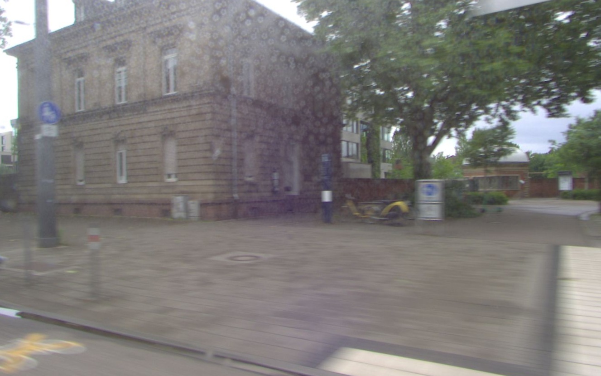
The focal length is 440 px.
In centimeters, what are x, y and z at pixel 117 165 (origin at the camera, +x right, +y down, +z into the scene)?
(-942, -108, 2230)

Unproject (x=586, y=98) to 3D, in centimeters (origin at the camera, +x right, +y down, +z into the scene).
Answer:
(1516, -456, 2461)

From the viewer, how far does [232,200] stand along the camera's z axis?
19649mm

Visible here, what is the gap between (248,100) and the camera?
2062 cm

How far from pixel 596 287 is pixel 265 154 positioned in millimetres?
16479

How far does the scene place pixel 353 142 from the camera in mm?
67259

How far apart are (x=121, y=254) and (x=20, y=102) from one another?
860 inches

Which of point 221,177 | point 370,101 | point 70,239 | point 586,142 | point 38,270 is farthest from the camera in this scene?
point 586,142

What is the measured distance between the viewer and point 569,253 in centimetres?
1106

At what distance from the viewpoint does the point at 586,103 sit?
911 inches

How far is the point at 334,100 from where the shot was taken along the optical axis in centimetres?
2905

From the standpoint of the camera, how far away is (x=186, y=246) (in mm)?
11668

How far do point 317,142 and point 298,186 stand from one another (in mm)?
3413

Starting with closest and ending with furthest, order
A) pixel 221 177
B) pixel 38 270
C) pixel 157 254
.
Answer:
1. pixel 38 270
2. pixel 157 254
3. pixel 221 177

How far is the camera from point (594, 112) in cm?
4200

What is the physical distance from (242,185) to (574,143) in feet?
118

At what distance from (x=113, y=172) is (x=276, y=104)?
8.95 m

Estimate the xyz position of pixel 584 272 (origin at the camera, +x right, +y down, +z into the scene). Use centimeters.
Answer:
(527, 152, 857)

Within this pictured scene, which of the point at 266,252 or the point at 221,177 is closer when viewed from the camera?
the point at 266,252

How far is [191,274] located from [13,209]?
24.5 metres

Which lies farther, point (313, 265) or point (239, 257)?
point (239, 257)

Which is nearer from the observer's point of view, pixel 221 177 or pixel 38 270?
pixel 38 270

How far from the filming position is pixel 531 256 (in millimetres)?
10373
